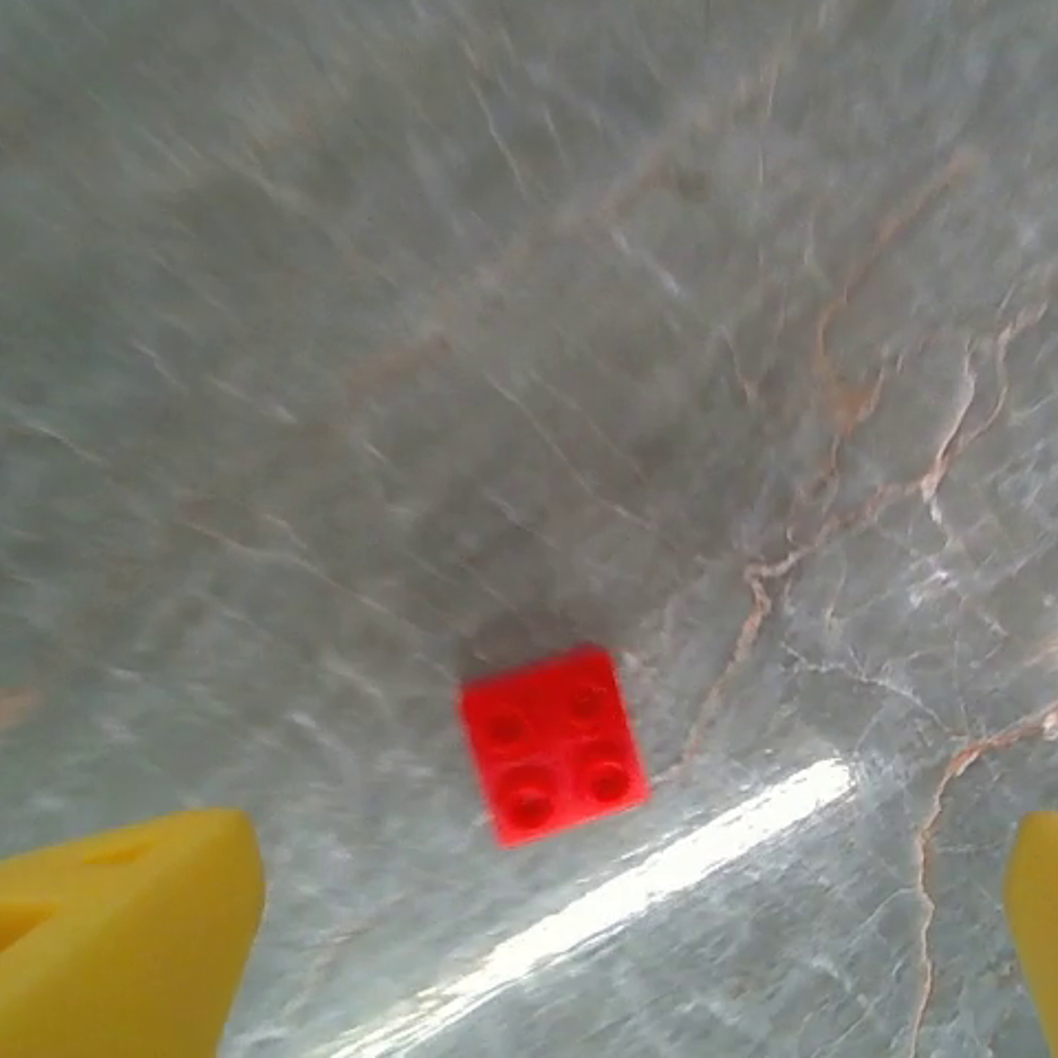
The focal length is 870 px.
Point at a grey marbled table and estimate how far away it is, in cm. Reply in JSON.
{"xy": [915, 331], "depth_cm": 20.7}
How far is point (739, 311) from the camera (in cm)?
20.0
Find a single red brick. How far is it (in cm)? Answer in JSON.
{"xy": [552, 743], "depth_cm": 17.1}
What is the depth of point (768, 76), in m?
0.203
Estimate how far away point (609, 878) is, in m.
0.191
